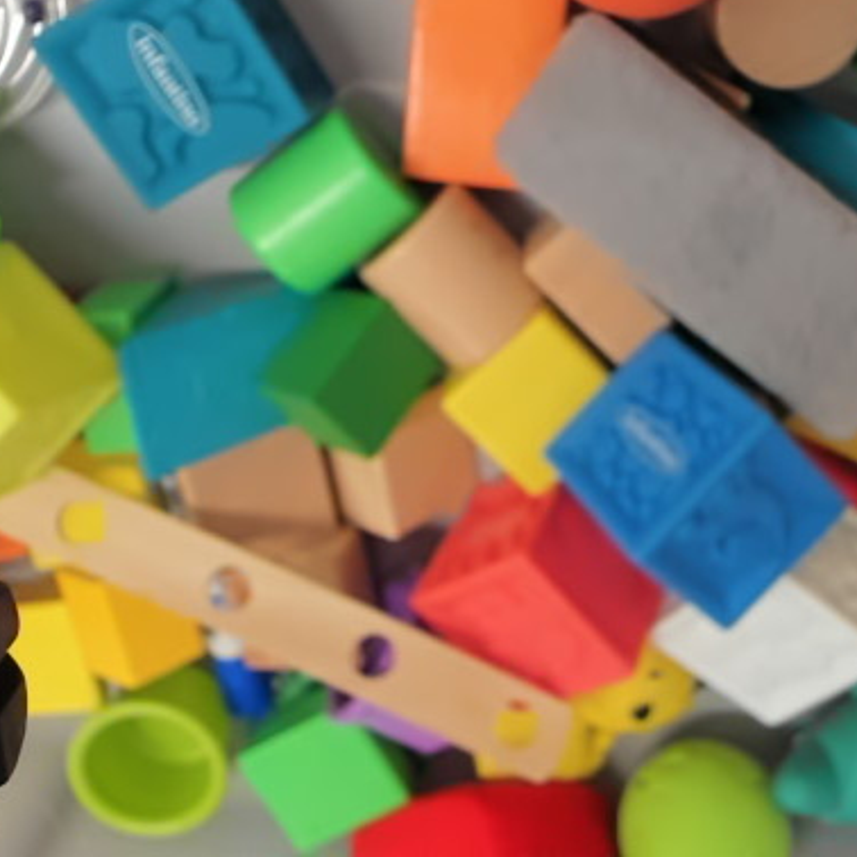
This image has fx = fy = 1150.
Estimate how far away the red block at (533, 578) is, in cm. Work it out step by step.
Physical size: about 7.4 cm
Edge pixels: (447, 535), (648, 636)
Size in the image = sqrt((648 - 447)^2 + (636 - 535)^2) = 225 px
Distance = focal length * physical size / size in the image = 1150 * 7.4 / 225 = 37.8 cm
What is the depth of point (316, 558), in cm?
38.3
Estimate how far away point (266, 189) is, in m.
0.342
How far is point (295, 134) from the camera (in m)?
0.355
